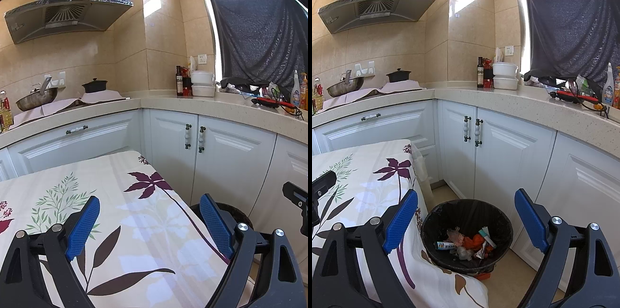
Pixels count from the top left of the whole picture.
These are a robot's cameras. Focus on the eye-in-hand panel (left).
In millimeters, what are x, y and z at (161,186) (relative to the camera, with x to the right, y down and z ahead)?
(17, 76, 335)

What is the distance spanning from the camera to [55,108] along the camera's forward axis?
0.594m

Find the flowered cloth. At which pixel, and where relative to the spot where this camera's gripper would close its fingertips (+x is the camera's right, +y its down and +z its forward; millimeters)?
[105,189], offset (-114, 47, 200)

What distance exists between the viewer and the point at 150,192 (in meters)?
0.317

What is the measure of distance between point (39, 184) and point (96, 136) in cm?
42.9

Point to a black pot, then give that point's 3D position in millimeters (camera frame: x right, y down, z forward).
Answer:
[95,86], at (-401, -471, 863)

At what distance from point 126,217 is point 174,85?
3.474 feet

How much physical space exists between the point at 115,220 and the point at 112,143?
620 millimetres

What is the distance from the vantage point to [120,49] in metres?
1.025

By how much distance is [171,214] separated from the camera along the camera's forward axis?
0.255 metres

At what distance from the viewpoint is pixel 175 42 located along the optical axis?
0.932 metres

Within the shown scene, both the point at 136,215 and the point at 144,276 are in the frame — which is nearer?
the point at 144,276

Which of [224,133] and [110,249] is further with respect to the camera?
[224,133]

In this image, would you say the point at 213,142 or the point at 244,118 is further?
the point at 213,142

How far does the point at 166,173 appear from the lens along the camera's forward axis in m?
0.892

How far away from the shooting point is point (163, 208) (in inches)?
10.60

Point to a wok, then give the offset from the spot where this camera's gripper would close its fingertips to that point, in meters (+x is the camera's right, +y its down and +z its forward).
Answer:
(37, 98), offset (-0.653, -0.364, 0.456)

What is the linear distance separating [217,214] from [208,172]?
1.935 ft

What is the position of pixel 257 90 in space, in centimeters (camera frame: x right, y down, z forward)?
(69.8, -42.9, 72.3)

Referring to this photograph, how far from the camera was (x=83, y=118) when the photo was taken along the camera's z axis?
25.40 inches
